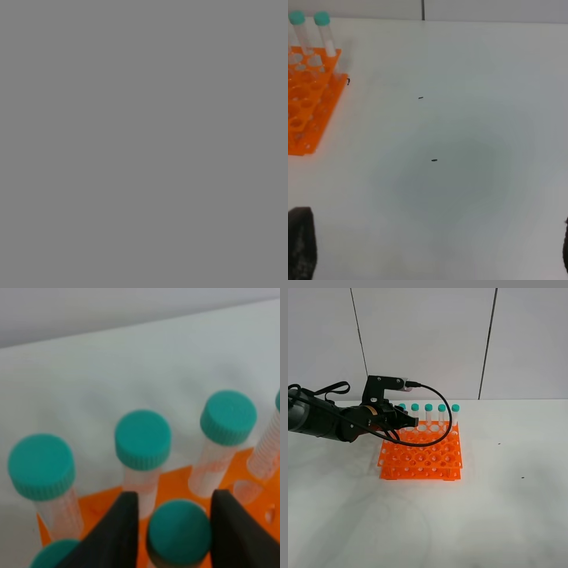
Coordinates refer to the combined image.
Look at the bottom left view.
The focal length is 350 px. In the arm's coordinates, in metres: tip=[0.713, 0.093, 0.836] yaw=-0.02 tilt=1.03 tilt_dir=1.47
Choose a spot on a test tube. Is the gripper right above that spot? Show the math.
Test tube: pixel (179, 532)
Where the gripper would land: (175, 516)
Offset right in the picture ~ -0.002 m
Offset up in the picture ~ -0.011 m
Picture right, in the arm's axes = (cos(yaw), sin(yaw)) = (cos(-0.02), sin(-0.02)) = (1.000, -0.020)
Picture up, in the arm's axes = (-sin(yaw), cos(yaw)) = (0.020, 1.000)
Move = offset right * picture right + offset up * picture up = -0.002 * (1.000, -0.020) + (-0.011) * (0.020, 1.000) = (-0.002, -0.011) m
Goal = tip + move = (0.713, 0.093) + (-0.002, -0.011) = (0.711, 0.082) m
Distance to move = sqrt((-0.002)**2 + (-0.011)**2) = 0.011 m
Lined up (within 0.02 m)? 0.011 < 0.02, so yes
